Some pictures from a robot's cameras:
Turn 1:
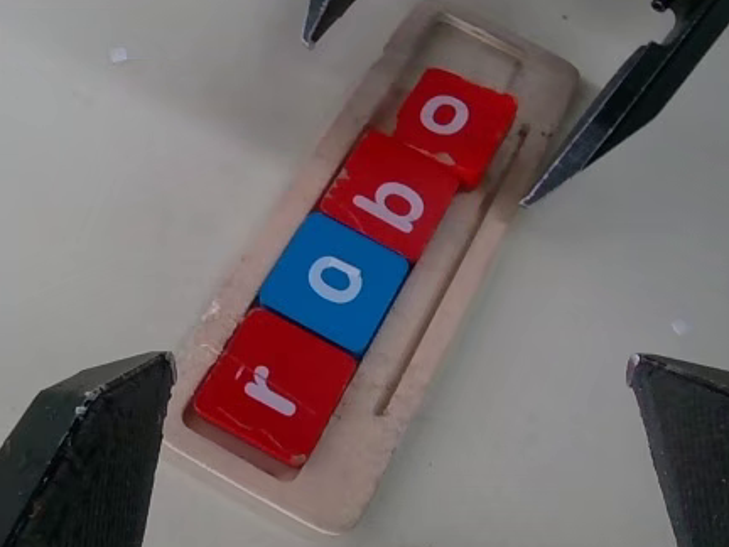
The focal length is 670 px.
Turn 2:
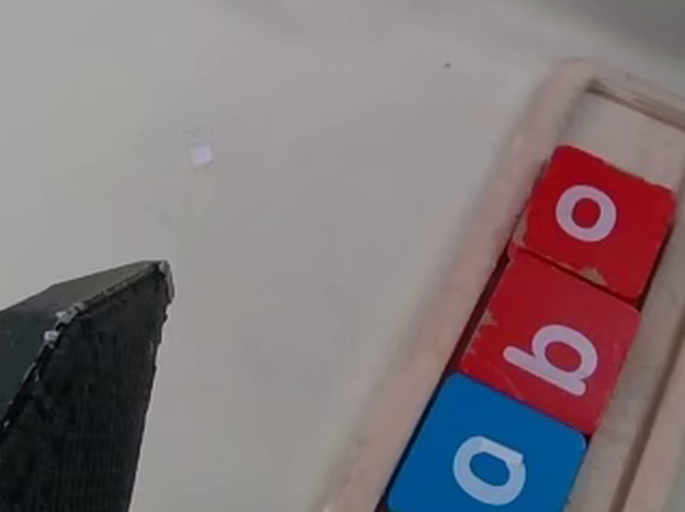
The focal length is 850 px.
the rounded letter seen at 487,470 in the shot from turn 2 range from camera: 164 mm
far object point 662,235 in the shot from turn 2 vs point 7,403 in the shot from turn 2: point 662,235 in the shot from turn 2
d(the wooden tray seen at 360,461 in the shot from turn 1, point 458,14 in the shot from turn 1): 154 mm
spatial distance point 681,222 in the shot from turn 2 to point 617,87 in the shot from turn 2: 41 mm
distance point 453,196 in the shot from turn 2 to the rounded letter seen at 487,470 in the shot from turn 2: 69 mm
